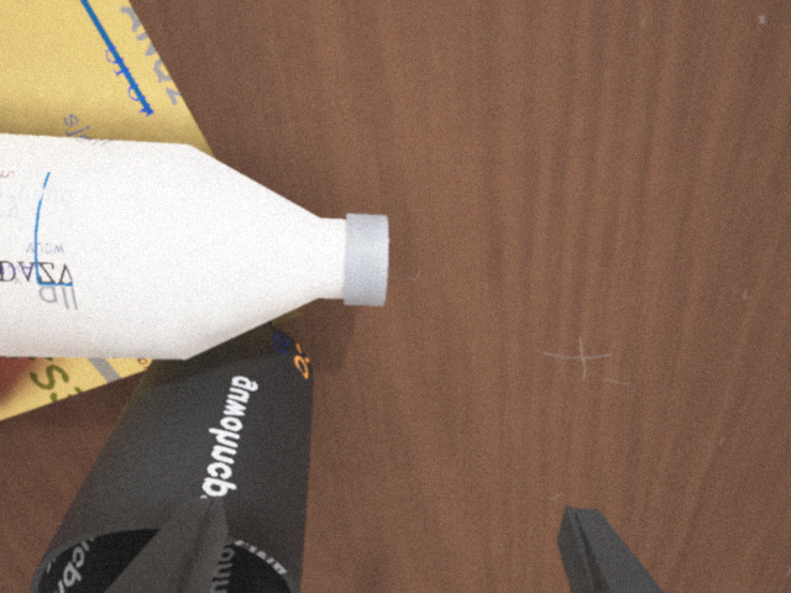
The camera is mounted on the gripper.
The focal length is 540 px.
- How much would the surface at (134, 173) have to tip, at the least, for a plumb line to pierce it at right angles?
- 66°.
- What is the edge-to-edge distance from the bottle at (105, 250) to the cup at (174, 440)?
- 1.1 centimeters.
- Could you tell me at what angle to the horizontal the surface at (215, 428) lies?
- 89°.
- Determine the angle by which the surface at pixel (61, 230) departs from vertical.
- 53°.
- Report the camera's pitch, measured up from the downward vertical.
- 31°.
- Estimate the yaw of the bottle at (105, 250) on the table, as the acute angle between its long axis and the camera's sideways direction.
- 4°.
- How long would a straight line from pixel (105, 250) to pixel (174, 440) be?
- 6.1 centimeters.
